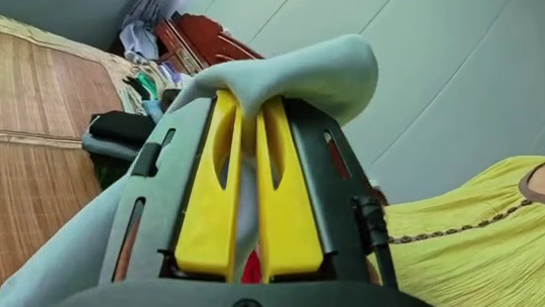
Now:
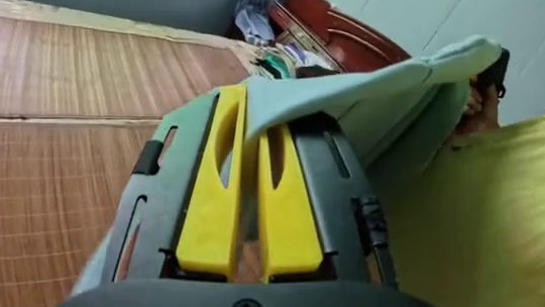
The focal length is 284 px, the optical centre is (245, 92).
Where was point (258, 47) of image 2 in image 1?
[136, 65]
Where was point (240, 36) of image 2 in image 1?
[120, 52]
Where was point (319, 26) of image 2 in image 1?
[207, 50]
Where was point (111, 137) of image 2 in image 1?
out of view
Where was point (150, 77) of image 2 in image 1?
out of view
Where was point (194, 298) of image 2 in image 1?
on the gripper
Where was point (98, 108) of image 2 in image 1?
out of view
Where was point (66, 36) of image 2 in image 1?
out of view
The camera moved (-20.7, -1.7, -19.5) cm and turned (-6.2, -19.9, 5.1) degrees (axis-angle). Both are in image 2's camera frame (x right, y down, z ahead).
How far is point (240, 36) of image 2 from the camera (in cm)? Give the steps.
Same point in image 1: (120, 52)
Lens distortion: too large to triangulate
Depth by eye ≈ 270.7 cm
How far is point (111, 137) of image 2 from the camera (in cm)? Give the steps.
Same point in image 1: out of view, so can't triangulate
Depth by eye ≈ 100.9 cm
